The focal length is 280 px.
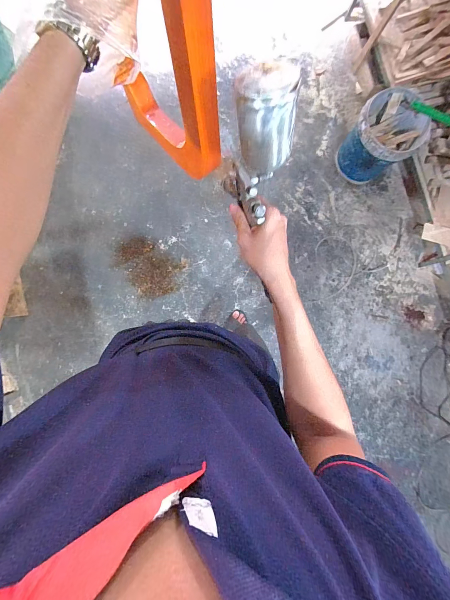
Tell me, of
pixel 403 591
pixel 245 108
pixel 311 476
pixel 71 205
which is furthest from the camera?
pixel 71 205

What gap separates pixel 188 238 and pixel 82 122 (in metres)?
0.705

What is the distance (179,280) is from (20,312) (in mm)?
716

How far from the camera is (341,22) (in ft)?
4.522

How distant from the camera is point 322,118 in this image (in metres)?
1.436

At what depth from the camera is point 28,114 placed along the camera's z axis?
0.792 ft

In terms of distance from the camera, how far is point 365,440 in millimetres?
1382

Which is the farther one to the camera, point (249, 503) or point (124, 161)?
point (124, 161)

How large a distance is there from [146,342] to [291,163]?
1337 millimetres

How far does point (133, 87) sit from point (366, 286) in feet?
4.216

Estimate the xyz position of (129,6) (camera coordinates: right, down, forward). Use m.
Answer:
(-0.090, -0.278, 0.267)

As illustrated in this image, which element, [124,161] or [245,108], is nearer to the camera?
[245,108]

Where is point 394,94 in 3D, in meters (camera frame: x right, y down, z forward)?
(0.720, -0.875, 1.194)

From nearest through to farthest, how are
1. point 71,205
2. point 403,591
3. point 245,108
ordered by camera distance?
1. point 403,591
2. point 245,108
3. point 71,205

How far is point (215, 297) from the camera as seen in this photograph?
1.389 m

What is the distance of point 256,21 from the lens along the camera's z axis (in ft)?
4.708

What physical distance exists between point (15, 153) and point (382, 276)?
153.8 centimetres

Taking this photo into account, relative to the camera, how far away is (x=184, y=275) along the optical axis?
137.0 cm

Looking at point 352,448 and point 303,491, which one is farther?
point 352,448

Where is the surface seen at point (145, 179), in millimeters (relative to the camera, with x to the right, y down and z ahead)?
(-383, -580, 1354)

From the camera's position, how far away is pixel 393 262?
1436 millimetres

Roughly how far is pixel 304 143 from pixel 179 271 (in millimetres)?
922

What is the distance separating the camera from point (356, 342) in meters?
1.405
